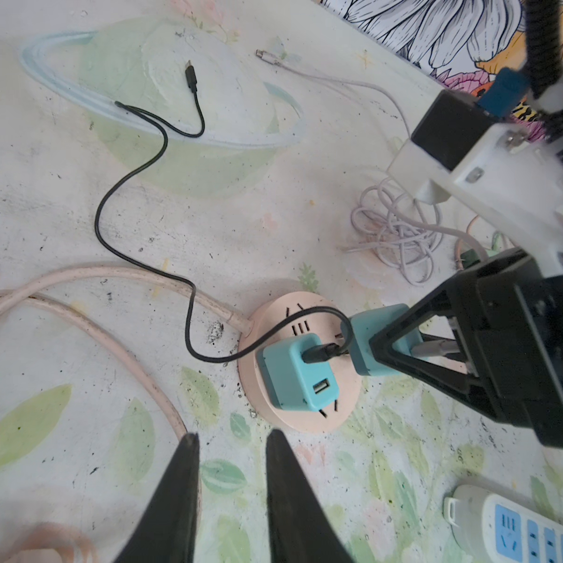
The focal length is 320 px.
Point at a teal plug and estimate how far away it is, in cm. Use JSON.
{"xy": [300, 384], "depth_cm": 19.9}
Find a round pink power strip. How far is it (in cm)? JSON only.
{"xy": [307, 421], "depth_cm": 22.8}
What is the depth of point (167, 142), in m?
0.285
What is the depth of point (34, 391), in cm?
19.7
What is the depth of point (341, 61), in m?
0.431
